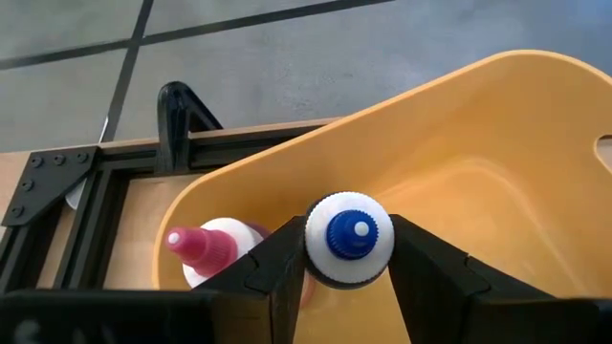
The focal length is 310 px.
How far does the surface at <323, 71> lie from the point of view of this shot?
about 1.264 m
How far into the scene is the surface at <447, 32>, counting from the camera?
about 1.253 m
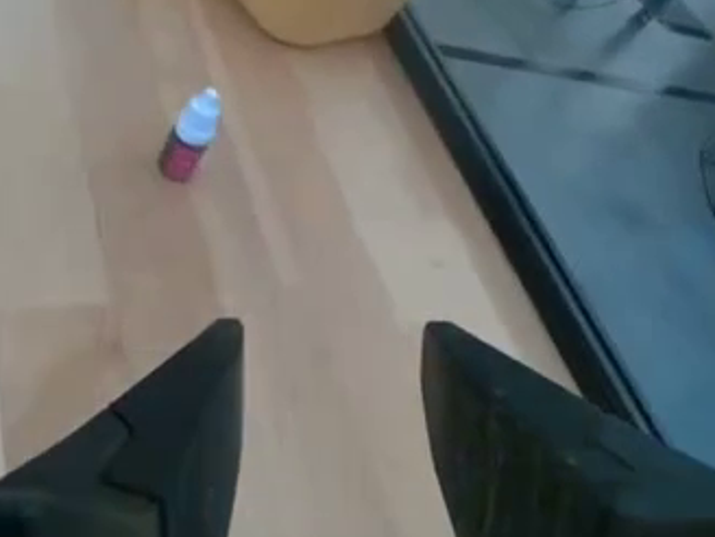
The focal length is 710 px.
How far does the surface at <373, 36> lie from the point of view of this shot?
about 0.506 m
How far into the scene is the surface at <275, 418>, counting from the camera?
about 0.285 m
